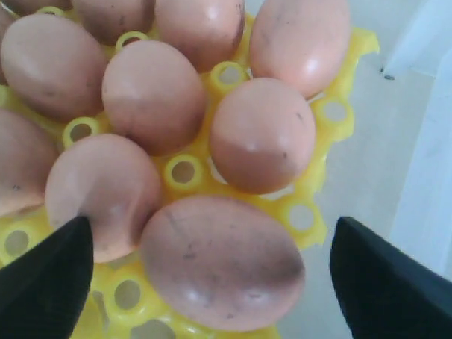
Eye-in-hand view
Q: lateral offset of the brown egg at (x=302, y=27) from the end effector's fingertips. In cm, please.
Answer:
Estimate: 3.6 cm to the right.
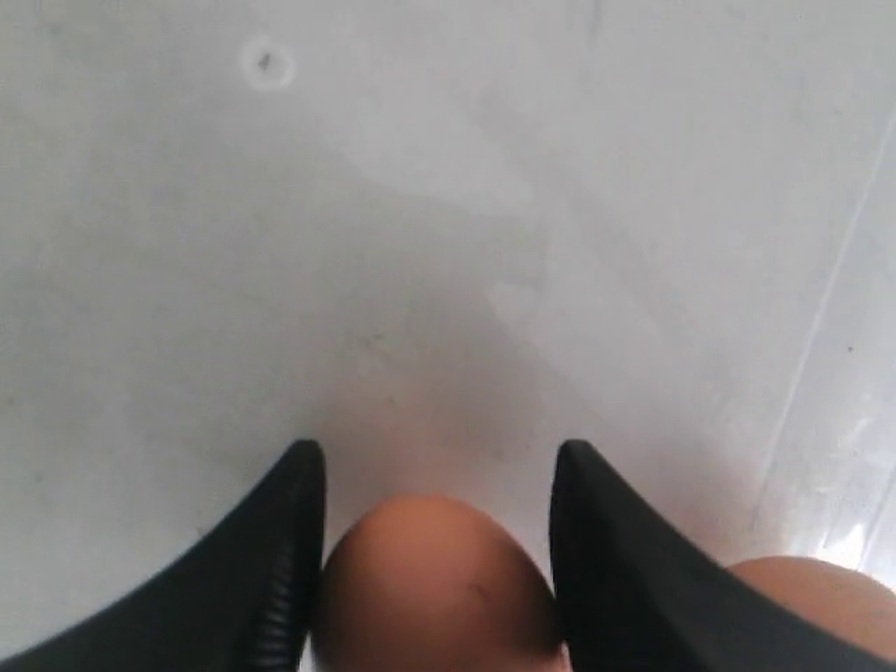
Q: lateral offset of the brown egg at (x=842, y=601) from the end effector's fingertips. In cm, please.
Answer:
Estimate: 7.6 cm to the right.
